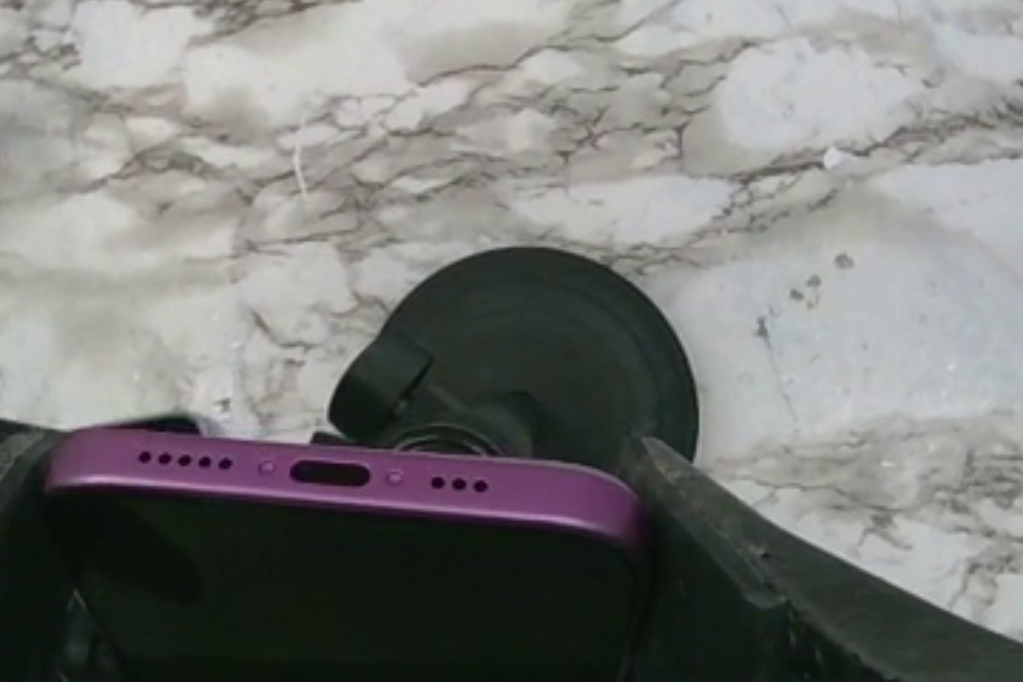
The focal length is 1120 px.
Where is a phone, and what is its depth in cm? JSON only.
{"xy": [370, 643], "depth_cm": 13.3}
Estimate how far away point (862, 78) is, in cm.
38.9
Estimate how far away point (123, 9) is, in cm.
46.6
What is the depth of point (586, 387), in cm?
37.2
